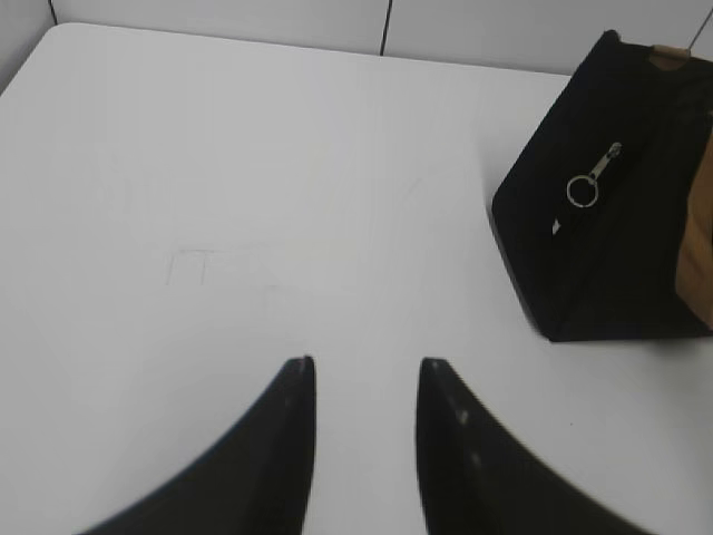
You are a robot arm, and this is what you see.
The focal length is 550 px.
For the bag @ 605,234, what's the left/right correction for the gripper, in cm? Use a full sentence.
The left/right gap between the gripper fingers and the bag @ 605,234 measures 16.0 centimeters to the right.

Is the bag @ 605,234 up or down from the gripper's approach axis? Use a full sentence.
For pointing at the bag @ 605,234, the required vertical shift in the gripper frame is down.

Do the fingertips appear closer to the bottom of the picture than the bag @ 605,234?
Yes.

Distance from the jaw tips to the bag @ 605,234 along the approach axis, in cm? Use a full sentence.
The approach-axis offset between the TCP and the bag @ 605,234 is 24.3 centimeters.

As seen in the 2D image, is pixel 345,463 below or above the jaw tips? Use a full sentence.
Pixel 345,463 appears below the jaw tips in the 2D image.

